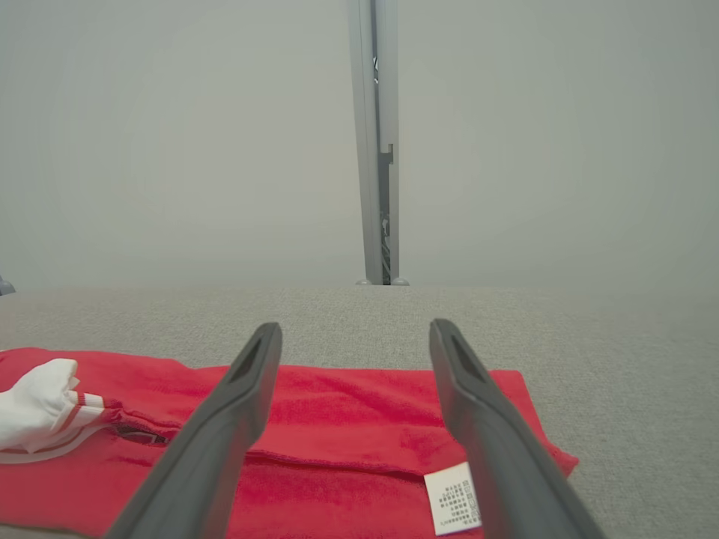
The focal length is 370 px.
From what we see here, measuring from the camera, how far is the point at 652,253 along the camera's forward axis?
2.150 feet

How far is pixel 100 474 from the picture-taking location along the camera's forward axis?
0.20 meters

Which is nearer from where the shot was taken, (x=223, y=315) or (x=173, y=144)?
(x=223, y=315)

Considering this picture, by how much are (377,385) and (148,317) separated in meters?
0.29

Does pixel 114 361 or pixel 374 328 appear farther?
pixel 374 328

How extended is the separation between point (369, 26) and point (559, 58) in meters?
0.29

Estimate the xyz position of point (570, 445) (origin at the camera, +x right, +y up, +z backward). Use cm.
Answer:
(12.7, -10.6, -21.5)

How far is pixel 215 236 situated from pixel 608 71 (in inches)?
29.05

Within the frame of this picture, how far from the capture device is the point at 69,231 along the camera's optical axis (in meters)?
0.82

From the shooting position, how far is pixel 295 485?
0.19 m

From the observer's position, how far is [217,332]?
35.7cm

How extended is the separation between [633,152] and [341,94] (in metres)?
0.48

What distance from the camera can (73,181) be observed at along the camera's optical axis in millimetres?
769

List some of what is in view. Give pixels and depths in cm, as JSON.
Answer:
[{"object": "garment", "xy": [335, 419], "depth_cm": 23.0}]

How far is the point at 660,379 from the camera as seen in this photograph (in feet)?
0.88

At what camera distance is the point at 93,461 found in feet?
0.68

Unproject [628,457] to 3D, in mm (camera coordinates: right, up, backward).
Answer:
(157, -109, -207)

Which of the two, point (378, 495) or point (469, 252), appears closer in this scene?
point (378, 495)
